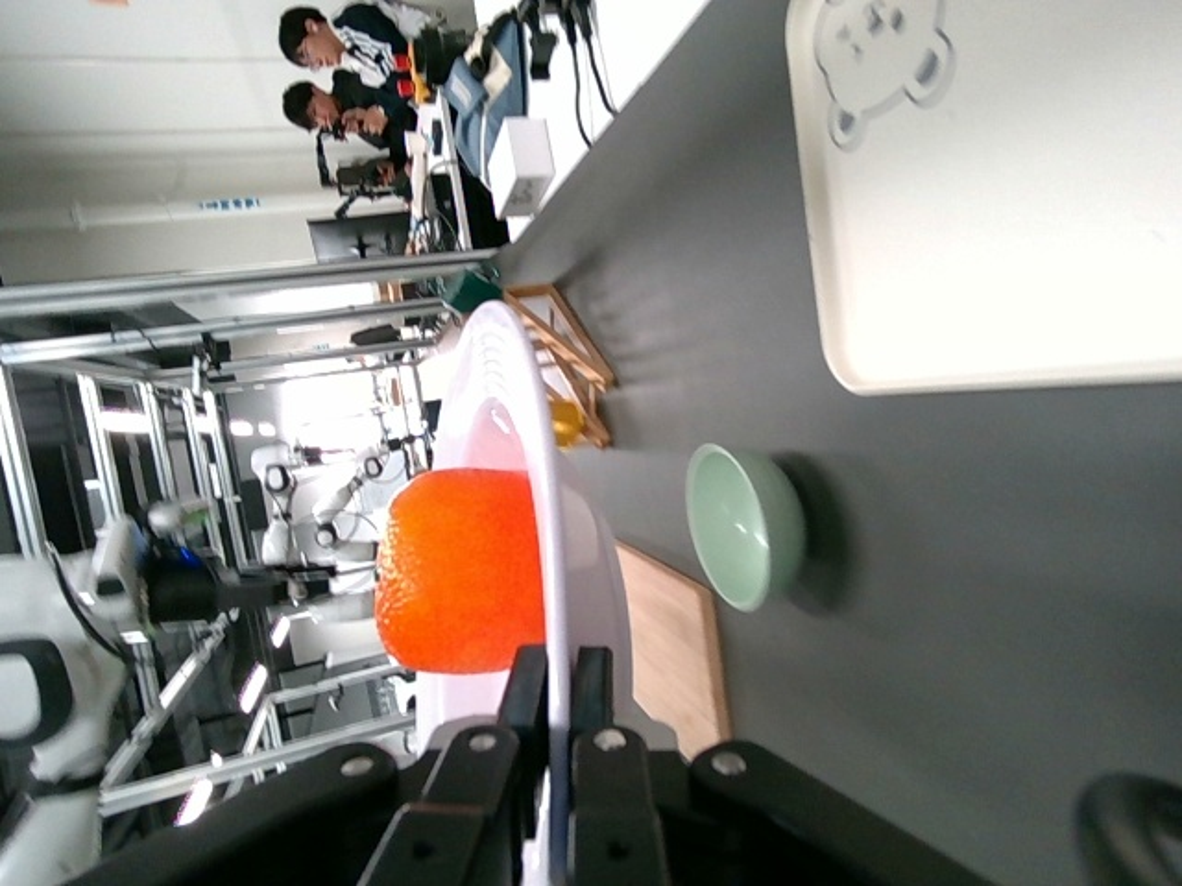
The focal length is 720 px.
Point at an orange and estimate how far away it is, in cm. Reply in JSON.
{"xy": [457, 600], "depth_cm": 20.4}
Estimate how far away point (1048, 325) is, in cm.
33.4
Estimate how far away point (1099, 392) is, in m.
0.32
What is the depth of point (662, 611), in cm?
86.6
